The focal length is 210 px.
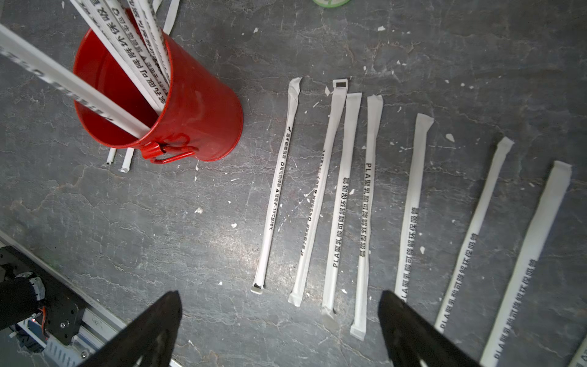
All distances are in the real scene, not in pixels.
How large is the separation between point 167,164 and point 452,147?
0.327m

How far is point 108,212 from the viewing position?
0.997ft

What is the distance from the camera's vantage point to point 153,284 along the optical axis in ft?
0.939

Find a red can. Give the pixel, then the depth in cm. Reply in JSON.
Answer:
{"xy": [196, 121], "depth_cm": 17.1}

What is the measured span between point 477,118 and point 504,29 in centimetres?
7.7

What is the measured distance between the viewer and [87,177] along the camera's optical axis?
0.313 metres

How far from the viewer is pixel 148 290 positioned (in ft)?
0.945

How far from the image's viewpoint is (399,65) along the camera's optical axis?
8.15 inches

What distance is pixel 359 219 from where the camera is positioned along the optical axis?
219mm

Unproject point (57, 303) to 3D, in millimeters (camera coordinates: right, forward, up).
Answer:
(-351, 320, -175)

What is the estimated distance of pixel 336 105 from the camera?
22.0 centimetres

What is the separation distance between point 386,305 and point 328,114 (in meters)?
0.181

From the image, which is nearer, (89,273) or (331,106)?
(331,106)

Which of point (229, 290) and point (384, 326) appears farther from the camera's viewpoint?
point (229, 290)

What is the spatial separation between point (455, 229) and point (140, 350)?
25.0cm

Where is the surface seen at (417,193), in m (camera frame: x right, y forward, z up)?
(0.133, 0.203, -0.009)

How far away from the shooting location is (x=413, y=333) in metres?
0.071

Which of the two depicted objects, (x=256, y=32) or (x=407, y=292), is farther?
(x=256, y=32)
